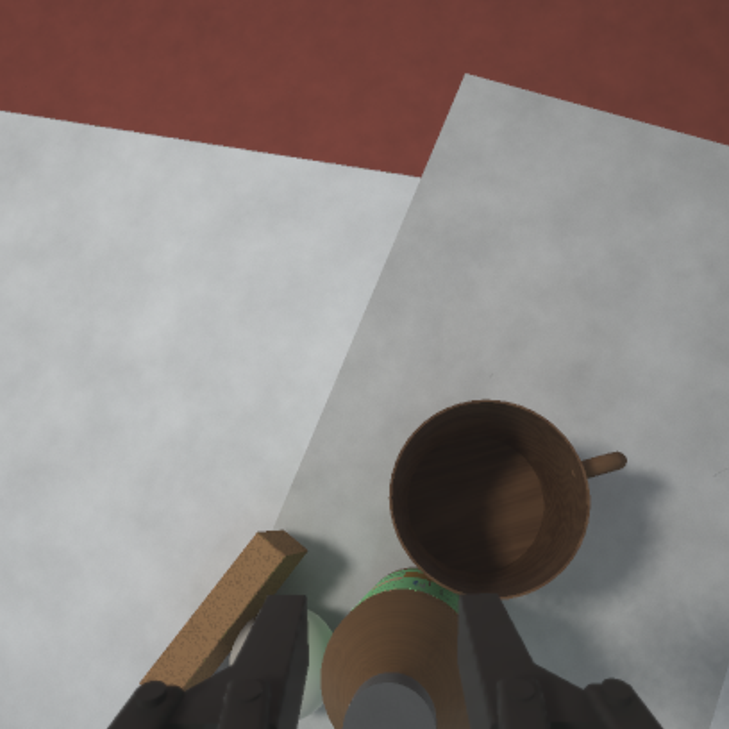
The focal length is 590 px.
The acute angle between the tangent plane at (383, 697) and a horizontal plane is 0°.
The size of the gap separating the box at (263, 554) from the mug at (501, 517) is 7 cm.
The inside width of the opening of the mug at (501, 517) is 10 cm.
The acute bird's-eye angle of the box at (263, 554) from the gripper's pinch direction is 52°.
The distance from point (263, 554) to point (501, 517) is 16 cm.
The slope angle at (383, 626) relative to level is 62°.
